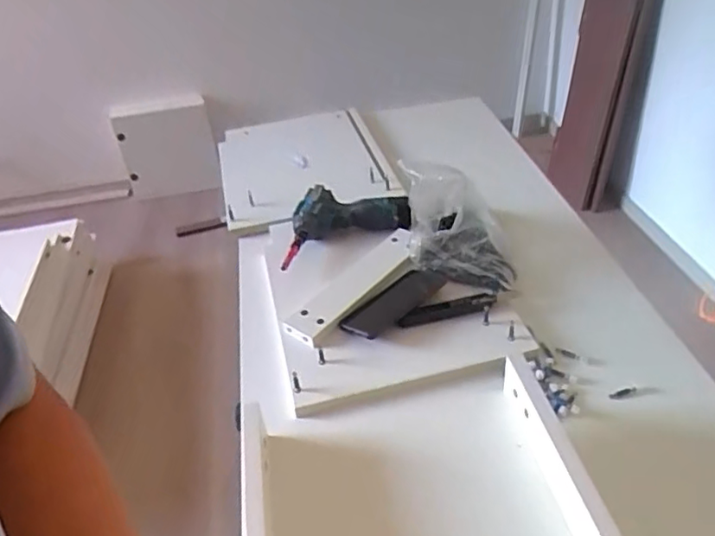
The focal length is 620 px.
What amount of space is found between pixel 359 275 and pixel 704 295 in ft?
5.268

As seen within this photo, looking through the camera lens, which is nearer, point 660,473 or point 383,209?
point 660,473

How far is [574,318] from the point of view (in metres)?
0.989

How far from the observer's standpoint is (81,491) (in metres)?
0.388

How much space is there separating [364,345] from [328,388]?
0.294ft

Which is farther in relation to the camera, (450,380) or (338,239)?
(338,239)

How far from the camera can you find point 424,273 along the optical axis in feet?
3.426

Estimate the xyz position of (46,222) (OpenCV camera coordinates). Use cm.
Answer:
(-112.9, -16.5, 225.9)

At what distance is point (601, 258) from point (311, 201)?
526 millimetres

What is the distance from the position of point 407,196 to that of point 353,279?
0.634 ft

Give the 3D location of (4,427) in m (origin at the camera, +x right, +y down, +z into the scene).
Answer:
(-0.216, 0.098, 0.382)

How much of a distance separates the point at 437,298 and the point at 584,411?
10.63 inches

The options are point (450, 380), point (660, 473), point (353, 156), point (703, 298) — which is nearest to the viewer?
point (660, 473)

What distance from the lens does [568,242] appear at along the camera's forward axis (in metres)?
1.085

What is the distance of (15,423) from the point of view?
0.386m

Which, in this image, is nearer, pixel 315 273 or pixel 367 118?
pixel 315 273

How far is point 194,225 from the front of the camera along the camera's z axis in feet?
9.358

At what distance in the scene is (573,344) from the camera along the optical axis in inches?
38.18

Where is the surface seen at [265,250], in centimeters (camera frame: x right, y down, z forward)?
(-17.1, -3.3, 115.9)

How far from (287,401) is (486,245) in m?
0.426

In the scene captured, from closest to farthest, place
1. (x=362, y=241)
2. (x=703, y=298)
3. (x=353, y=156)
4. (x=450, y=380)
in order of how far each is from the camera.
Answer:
1. (x=450, y=380)
2. (x=362, y=241)
3. (x=353, y=156)
4. (x=703, y=298)

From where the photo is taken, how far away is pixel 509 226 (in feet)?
3.604

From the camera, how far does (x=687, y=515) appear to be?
612 mm
